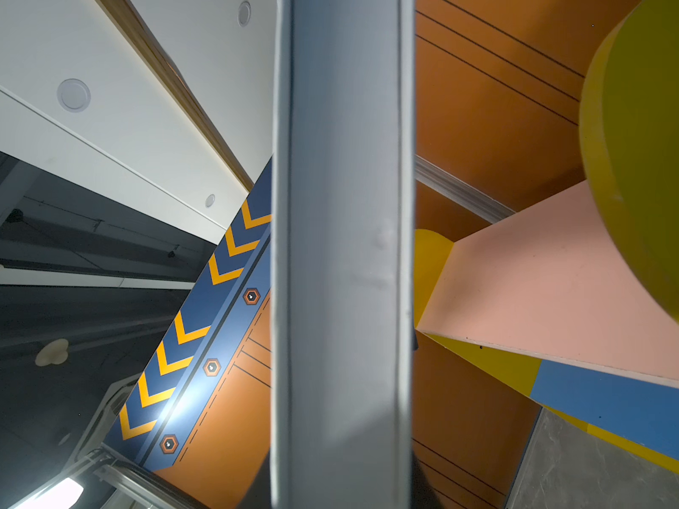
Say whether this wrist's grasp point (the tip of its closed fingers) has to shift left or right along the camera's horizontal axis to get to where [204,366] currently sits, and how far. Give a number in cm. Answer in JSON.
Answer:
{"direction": "left", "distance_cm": 35.2}

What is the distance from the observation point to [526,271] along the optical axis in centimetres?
34.0

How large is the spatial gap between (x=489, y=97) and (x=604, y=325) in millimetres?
464

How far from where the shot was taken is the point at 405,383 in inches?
2.57

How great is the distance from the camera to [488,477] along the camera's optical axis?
0.073 meters

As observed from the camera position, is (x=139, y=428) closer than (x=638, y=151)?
No

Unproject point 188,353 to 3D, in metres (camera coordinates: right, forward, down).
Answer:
(-0.395, 0.753, 0.242)

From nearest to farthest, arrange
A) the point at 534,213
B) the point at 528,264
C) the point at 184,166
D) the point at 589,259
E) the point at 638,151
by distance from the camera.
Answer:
the point at 638,151
the point at 589,259
the point at 528,264
the point at 534,213
the point at 184,166

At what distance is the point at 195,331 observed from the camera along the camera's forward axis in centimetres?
75.9

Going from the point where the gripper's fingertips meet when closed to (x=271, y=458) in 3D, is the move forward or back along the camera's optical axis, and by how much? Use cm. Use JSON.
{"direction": "back", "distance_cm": 2.9}

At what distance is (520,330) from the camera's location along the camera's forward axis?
0.299 metres

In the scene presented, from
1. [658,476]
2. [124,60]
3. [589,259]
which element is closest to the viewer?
[589,259]

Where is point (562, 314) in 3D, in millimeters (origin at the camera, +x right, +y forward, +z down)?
(203, 261, 51)

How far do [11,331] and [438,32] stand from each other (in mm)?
2984

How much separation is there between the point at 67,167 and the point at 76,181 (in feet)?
0.316

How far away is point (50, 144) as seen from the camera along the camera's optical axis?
1.282 m

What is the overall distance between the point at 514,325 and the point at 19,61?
1.758m

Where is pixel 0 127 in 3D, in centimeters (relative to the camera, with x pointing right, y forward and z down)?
(-132.2, 110.2, -46.6)

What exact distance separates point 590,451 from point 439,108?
0.729m

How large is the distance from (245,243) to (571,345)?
720 millimetres

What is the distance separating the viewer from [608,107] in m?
0.128

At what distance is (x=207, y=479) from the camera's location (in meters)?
0.083

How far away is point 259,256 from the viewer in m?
0.789

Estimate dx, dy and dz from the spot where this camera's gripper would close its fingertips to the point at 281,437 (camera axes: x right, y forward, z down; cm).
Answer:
(-1.2, -3.1, -1.0)

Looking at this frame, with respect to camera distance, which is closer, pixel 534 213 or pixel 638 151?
pixel 638 151

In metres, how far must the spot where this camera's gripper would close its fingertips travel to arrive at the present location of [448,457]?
0.848

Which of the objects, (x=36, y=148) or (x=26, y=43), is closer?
(x=26, y=43)
